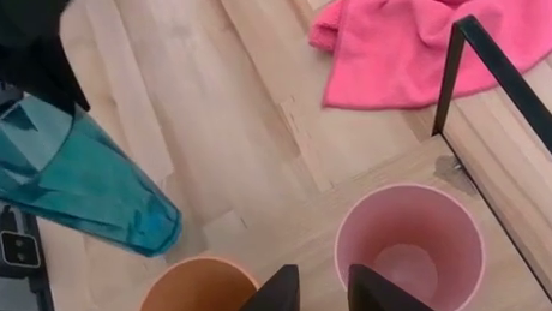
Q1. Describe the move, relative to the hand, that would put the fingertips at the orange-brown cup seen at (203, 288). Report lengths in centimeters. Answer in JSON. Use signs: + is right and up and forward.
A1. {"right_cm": -7.2, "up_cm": -8.3, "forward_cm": 13.2}

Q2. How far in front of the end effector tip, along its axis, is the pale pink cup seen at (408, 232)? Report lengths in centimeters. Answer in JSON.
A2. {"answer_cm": 17.5}

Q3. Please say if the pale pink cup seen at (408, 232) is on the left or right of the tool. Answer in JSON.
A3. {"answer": "right"}

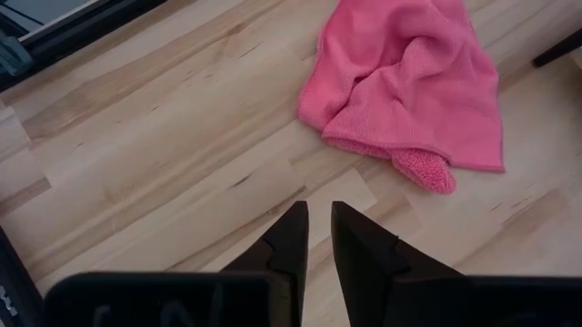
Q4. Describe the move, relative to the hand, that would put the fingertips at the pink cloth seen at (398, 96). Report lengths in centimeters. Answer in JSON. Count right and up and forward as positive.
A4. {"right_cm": 8.7, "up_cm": 2.3, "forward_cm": 18.2}

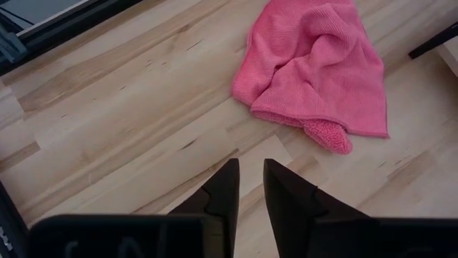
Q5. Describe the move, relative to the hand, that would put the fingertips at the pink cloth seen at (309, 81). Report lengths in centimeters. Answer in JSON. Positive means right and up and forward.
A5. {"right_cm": 8.6, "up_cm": 1.6, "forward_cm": 19.2}

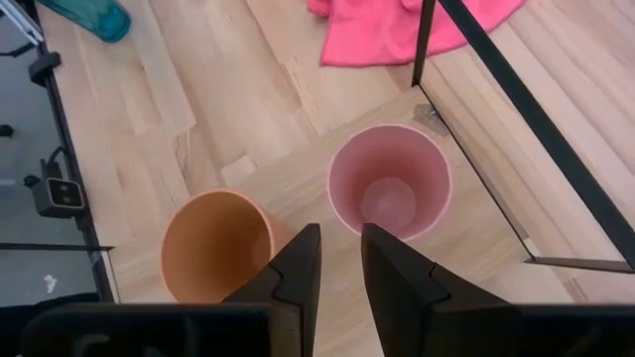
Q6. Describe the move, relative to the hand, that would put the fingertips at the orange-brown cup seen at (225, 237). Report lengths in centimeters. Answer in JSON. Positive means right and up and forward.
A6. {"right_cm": -9.0, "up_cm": -8.9, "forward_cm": 15.2}

